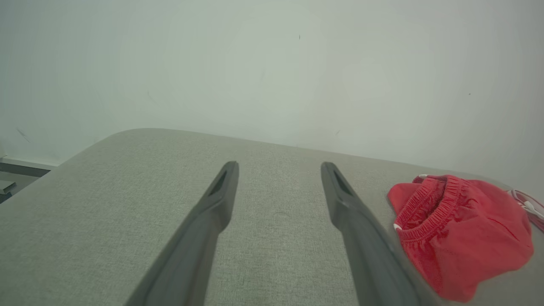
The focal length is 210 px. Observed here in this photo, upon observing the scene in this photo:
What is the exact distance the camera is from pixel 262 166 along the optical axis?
0.373 meters

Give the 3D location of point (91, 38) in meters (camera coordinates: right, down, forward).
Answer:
(-0.493, -0.334, 0.525)

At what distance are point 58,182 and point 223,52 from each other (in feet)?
1.527

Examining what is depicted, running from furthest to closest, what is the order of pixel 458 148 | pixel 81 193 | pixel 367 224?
pixel 458 148, pixel 81 193, pixel 367 224

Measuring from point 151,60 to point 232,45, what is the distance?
229mm

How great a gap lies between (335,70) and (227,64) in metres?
0.308

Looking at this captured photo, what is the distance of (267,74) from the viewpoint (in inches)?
23.01

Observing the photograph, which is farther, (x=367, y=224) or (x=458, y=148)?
(x=458, y=148)

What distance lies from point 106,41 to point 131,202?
53.9cm

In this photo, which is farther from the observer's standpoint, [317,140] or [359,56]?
[317,140]

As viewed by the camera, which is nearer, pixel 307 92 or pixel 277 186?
pixel 277 186

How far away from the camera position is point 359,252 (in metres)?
0.069

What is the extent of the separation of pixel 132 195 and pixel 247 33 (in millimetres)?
484

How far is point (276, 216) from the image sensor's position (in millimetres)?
270

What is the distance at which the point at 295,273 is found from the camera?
213mm

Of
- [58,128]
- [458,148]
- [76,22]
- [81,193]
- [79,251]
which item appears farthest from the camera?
[458,148]

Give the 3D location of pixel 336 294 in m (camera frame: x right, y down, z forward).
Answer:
(0.063, 0.133, 0.201)

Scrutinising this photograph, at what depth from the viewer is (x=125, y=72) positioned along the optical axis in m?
0.567

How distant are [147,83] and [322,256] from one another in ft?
2.112

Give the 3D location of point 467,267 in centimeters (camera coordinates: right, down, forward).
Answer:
(19.3, 10.6, 19.4)

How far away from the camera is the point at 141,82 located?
1.906 feet

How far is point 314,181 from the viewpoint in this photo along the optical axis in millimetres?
356

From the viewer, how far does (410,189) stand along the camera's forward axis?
1.047ft
